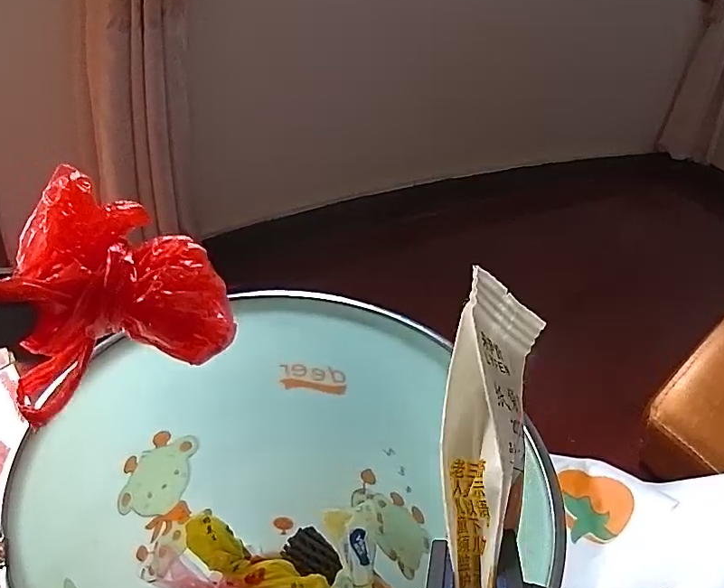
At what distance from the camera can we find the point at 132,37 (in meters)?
0.778

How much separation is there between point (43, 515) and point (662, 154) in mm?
2537

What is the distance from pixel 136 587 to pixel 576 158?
1.982 meters

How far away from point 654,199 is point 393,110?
1305 mm

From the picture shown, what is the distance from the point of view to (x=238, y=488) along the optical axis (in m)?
0.338

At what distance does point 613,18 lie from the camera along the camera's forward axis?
1565 mm

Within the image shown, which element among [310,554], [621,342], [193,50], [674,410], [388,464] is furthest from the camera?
[621,342]

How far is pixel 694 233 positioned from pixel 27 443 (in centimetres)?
219.5

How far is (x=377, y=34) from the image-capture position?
3.923 ft

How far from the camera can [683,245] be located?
1.777 metres

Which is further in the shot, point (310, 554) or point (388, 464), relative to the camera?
point (310, 554)

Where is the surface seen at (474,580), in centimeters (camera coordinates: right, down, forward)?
(2.0, 5.4, 9.5)

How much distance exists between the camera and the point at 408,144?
1.448 m

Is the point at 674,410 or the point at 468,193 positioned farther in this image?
the point at 468,193

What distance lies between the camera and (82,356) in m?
0.181

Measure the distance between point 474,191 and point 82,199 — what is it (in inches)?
62.72

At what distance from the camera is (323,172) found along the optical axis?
52.84 inches

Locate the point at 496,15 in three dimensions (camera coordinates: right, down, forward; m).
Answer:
(0.315, -0.761, 1.336)

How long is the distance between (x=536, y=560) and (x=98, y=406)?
0.207 m

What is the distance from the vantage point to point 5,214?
2.903ft

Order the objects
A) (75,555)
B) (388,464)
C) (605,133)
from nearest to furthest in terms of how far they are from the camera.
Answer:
(75,555)
(388,464)
(605,133)

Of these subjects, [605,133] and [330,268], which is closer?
[330,268]

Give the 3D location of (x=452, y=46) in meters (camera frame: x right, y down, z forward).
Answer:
(0.201, -0.645, 1.328)
